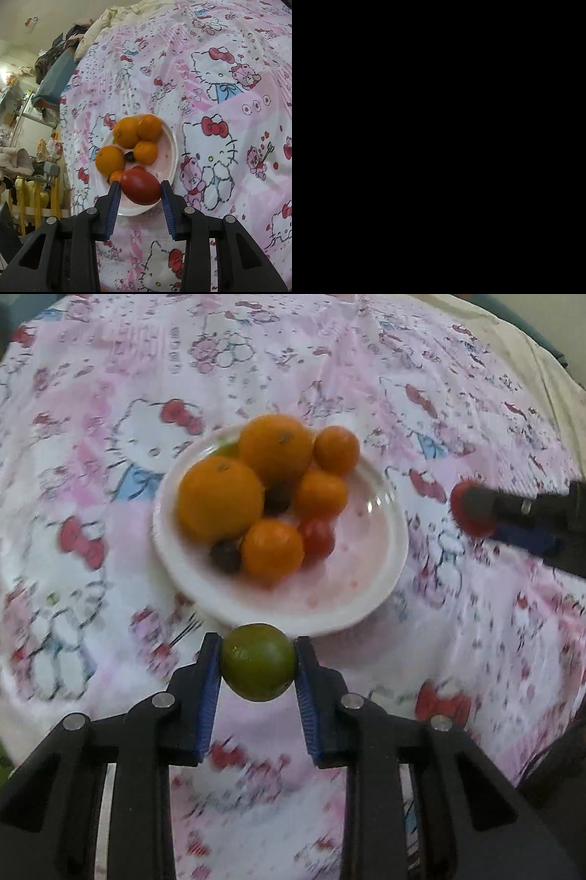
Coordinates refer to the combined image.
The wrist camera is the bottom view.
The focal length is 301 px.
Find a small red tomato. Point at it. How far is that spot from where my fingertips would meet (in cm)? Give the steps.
Where the fingertips would meet: pixel (255, 646), depth ≈ 13.1 cm
Small red tomato: pixel (317, 543), depth ≈ 21.4 cm
Ahead = object depth - fingertip depth = 21.4 - 13.1 = 8.3 cm
Right of the fingertips ≈ 4.5 cm
Down from the fingertips ≈ -5.3 cm
Straight-line distance = sqrt(ahead^2 + right^2 + down^2) = sqrt(8.3^2 + 4.5^2 + (-5.3)^2) = 10.8 cm
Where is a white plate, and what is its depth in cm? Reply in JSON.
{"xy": [357, 591], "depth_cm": 20.8}
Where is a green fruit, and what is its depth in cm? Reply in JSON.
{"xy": [258, 668], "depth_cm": 10.5}
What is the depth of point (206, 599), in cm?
18.4
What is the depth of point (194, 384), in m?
0.284
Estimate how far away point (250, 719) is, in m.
0.180
